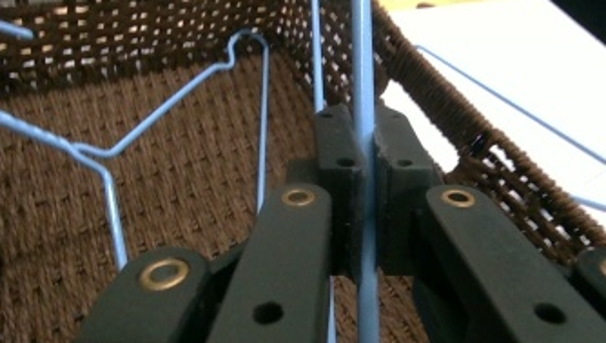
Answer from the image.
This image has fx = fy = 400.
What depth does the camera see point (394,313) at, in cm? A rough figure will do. Point (394,313) sits about 25 cm away.
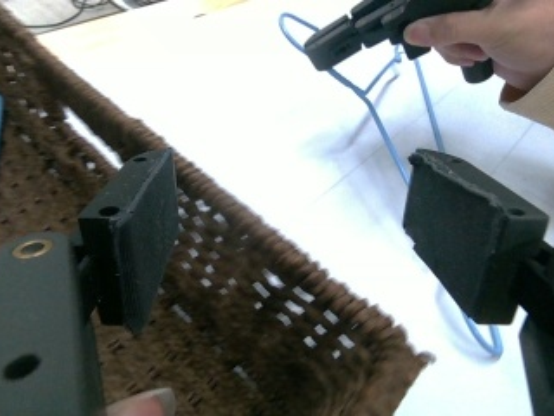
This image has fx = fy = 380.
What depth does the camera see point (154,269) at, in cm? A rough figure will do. Point (154,269) sits about 9 cm away.
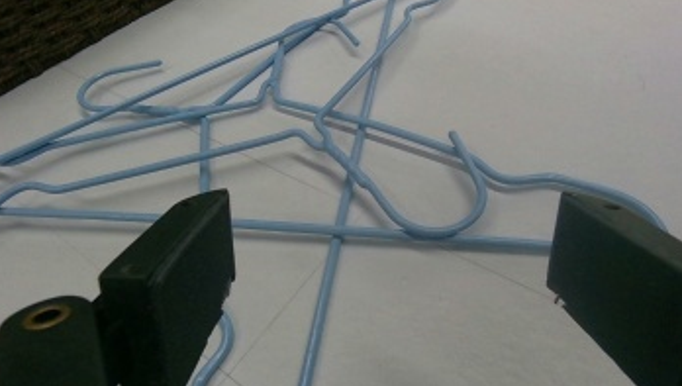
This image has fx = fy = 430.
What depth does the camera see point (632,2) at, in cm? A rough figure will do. Point (632,2) sits about 30 cm away.
